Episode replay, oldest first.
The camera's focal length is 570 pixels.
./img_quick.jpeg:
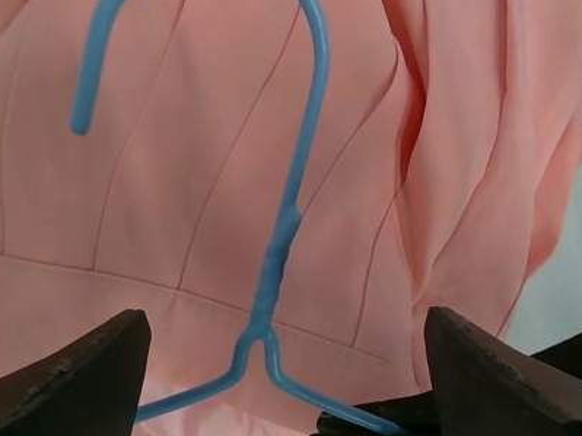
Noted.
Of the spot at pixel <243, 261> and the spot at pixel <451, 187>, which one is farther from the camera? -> spot at pixel <451, 187>
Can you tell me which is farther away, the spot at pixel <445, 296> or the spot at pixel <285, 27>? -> spot at pixel <445, 296>
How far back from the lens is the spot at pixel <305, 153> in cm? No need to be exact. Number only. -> 25
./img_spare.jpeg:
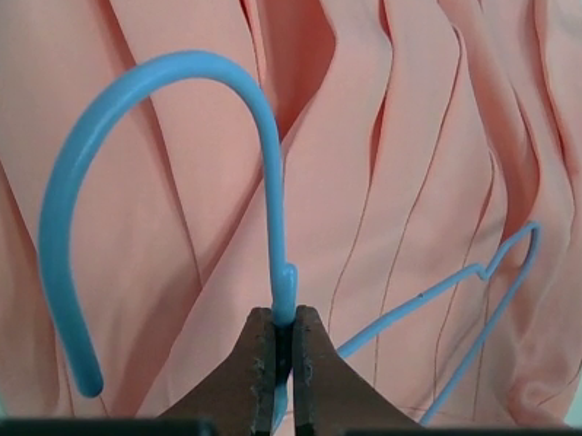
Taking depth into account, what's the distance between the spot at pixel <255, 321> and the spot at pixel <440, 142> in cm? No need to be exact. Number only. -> 18
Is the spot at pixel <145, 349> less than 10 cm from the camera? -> No
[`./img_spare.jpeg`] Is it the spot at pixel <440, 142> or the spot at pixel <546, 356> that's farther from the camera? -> spot at pixel <546, 356>
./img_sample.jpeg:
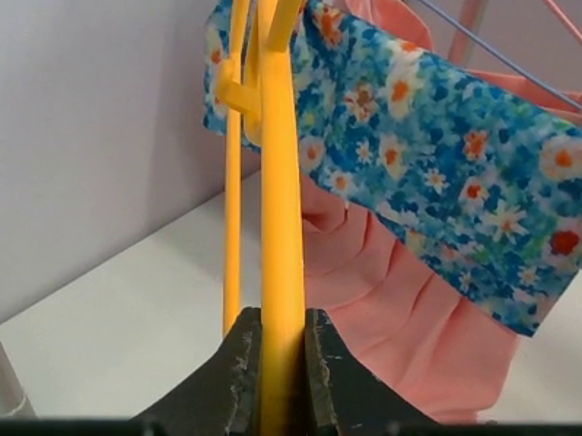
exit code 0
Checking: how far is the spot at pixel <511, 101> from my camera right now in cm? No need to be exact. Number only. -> 43
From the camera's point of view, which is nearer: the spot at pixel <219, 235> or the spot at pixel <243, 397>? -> spot at pixel <243, 397>
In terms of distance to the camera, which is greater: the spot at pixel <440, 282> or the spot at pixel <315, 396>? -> spot at pixel <440, 282>
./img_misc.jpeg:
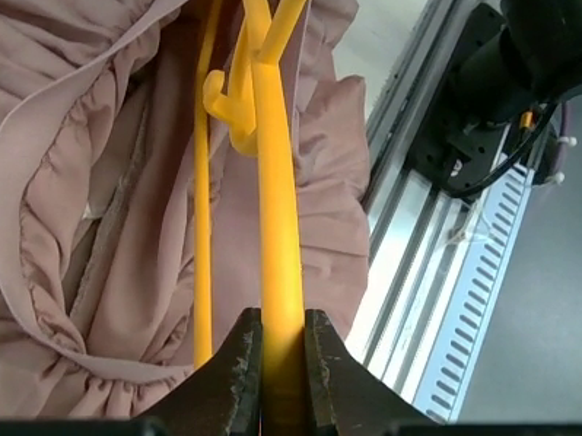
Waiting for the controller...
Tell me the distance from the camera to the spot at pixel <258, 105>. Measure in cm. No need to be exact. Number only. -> 17
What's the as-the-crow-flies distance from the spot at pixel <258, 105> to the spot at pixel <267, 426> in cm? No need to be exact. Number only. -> 10
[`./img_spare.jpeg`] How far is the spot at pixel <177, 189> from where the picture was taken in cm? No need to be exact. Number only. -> 20
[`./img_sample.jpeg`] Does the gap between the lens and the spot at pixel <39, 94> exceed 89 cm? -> No
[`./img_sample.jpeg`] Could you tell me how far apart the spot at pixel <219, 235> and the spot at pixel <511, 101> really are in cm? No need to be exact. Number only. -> 44
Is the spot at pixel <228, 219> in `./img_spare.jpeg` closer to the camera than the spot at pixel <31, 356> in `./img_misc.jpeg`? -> Yes
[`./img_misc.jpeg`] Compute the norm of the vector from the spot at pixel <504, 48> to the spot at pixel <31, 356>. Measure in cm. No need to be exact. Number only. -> 39
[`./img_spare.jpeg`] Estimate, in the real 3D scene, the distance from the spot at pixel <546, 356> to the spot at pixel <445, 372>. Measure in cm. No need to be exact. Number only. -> 8
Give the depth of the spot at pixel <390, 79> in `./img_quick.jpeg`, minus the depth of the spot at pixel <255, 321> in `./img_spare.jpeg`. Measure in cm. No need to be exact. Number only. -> 13
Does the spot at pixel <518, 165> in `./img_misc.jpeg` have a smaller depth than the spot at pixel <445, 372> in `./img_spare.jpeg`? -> No
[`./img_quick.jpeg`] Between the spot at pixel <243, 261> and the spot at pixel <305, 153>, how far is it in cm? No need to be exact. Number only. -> 5
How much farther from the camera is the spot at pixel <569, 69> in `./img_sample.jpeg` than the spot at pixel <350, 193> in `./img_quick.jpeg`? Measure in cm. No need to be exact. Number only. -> 48
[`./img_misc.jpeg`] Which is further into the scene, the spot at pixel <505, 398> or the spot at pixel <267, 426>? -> spot at pixel <505, 398>
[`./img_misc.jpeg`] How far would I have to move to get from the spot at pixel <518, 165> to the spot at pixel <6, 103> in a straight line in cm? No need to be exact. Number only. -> 42
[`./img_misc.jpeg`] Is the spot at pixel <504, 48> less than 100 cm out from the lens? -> Yes
